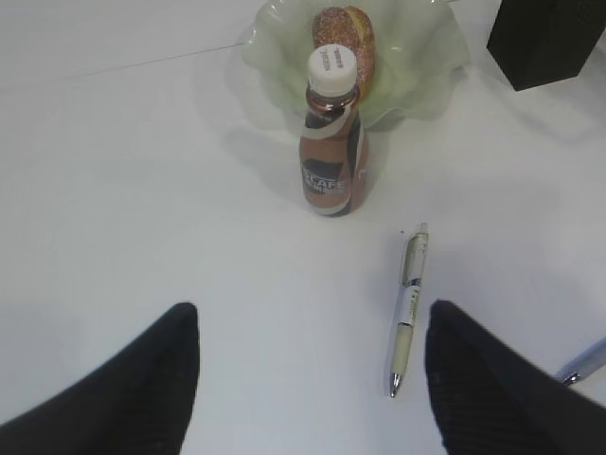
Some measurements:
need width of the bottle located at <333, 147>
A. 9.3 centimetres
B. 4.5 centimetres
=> B. 4.5 centimetres
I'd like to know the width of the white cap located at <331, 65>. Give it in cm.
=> 3.1 centimetres
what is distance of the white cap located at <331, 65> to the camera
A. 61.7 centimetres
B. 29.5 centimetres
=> B. 29.5 centimetres
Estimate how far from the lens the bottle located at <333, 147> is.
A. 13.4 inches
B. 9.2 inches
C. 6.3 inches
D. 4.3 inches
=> A. 13.4 inches
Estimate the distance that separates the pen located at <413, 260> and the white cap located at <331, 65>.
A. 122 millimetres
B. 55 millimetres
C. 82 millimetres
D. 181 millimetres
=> D. 181 millimetres
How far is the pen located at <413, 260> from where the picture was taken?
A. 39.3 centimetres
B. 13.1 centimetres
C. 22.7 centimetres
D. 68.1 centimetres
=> A. 39.3 centimetres
